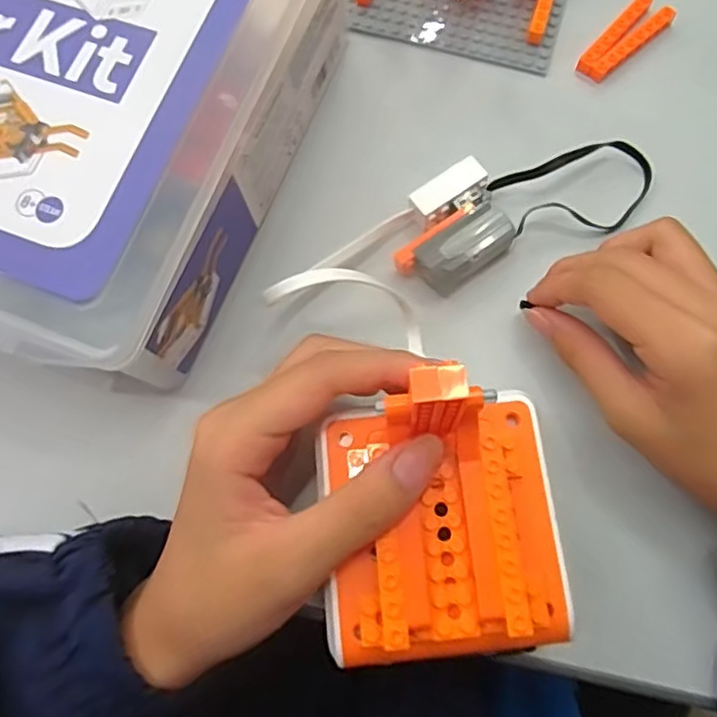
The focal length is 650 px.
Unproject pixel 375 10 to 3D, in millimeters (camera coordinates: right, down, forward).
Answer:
(10, -209, 358)

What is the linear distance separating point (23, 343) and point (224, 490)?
9.5cm

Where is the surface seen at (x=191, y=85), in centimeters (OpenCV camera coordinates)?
(-6.9, -11.3, 25.3)

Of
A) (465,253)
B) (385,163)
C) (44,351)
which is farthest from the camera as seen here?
(385,163)

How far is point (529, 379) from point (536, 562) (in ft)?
0.320

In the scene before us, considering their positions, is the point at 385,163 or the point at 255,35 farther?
the point at 385,163

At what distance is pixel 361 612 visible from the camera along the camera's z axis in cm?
23.9

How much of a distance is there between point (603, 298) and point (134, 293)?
0.601ft

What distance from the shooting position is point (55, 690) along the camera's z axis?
26.0cm

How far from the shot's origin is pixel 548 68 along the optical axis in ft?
1.141

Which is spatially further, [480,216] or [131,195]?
[480,216]

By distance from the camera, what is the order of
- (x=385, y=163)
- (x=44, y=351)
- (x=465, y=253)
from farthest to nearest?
(x=385, y=163) > (x=465, y=253) > (x=44, y=351)

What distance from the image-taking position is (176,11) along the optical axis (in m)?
0.258

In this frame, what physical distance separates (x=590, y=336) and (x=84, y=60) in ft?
0.807

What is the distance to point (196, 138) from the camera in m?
0.251

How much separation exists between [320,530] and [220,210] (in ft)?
0.444

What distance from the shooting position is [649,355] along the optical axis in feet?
0.807

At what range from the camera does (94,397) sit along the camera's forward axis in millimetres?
475

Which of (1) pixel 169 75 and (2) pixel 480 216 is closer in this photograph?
(1) pixel 169 75

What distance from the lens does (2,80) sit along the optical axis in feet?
0.834

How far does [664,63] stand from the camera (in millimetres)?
353

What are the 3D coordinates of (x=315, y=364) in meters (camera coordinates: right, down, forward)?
(-0.015, 0.000, 0.232)

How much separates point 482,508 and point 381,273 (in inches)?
5.39
